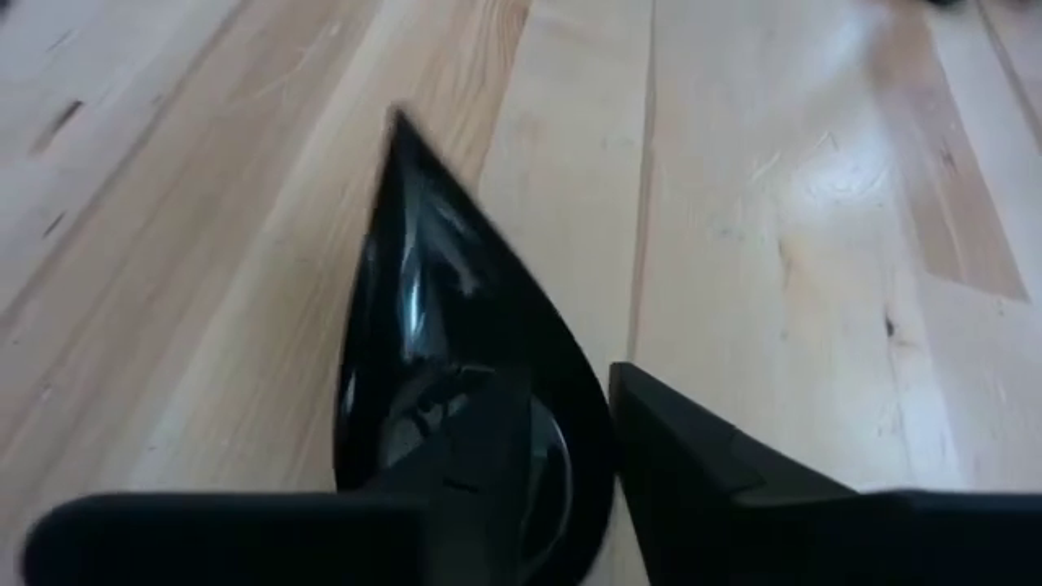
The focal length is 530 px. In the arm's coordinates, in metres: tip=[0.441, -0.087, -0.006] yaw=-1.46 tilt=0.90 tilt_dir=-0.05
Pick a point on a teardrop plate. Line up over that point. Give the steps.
Teardrop plate: pixel (433, 352)
Where the gripper would land: (569, 394)
Gap right in the image ≈ -0.029 m
Gap up in the image ≈ 0.003 m
Image right, in the arm's axes = (cos(yaw), sin(yaw)) = (cos(-1.46), sin(-1.46)) = (0.111, -0.994)
Image up, in the arm's axes = (-sin(yaw), cos(yaw)) = (0.994, 0.111)
Move = gap right · image right + gap up · image up = -0.029 · (0.111, -0.994) + 0.003 · (0.994, 0.111) = (0.000, 0.029) m
Target = tip + move = (0.441, -0.087) + (0.000, 0.029) = (0.441, -0.058) m
Distance to move = √(0.000² + 0.029²) = 0.029 m
Already lined up (within 0.02 m)? 0.029 ≥ 0.02, so no
